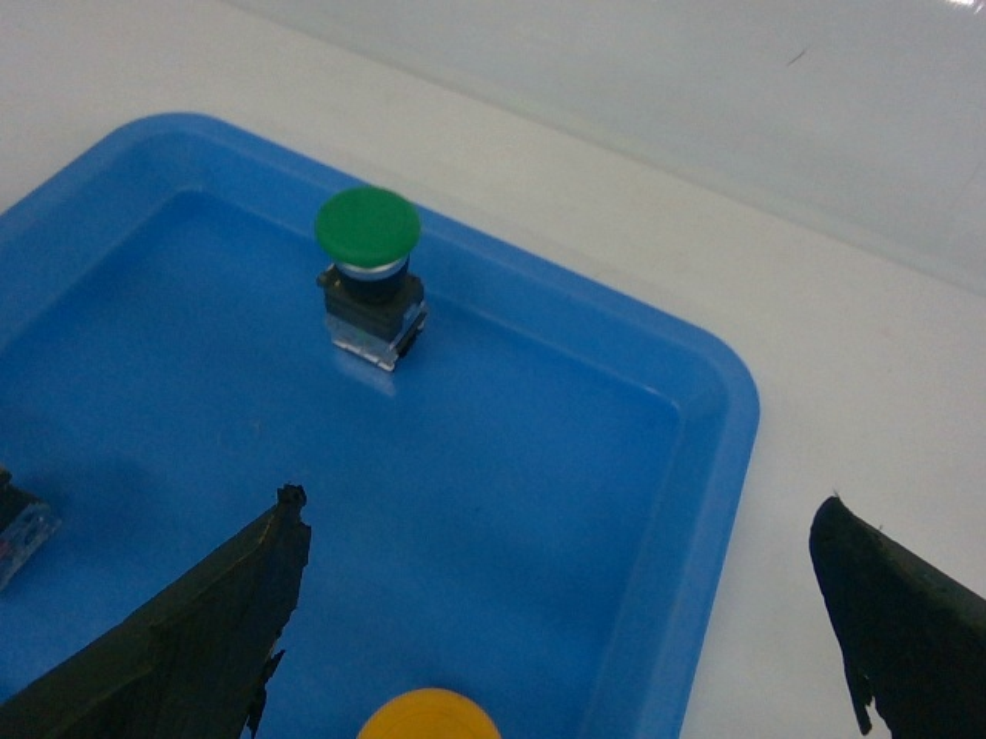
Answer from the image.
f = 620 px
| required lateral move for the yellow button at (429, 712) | left |
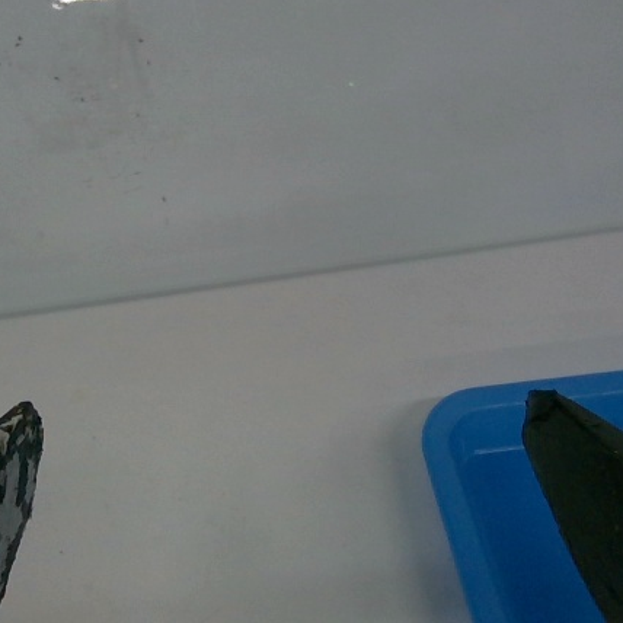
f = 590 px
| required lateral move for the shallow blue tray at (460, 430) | right |
